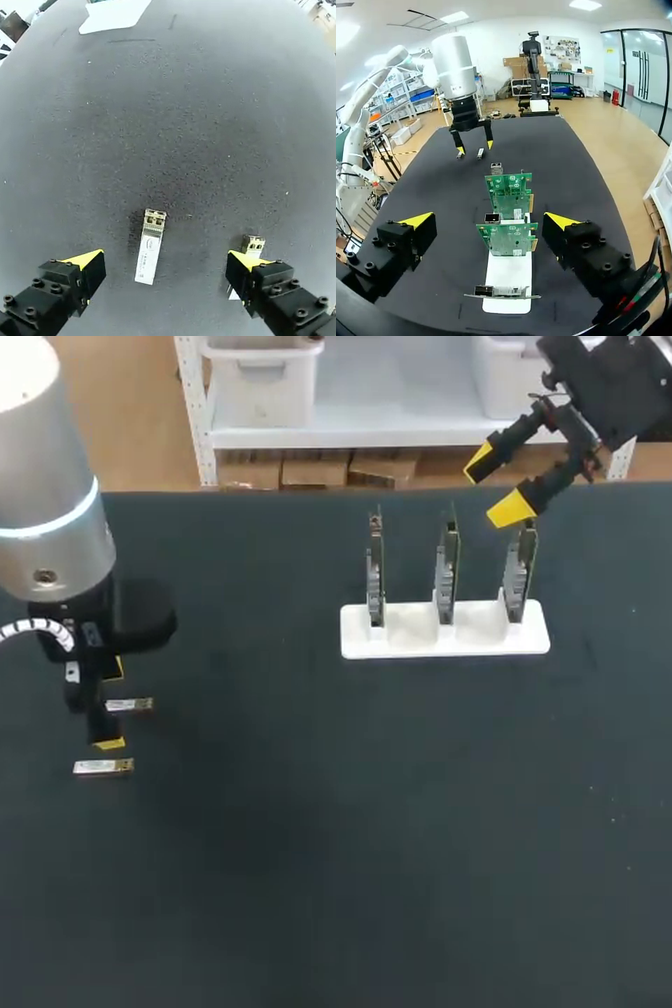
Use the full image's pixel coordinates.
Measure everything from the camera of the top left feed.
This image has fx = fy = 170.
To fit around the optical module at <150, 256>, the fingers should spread 1.5 cm.
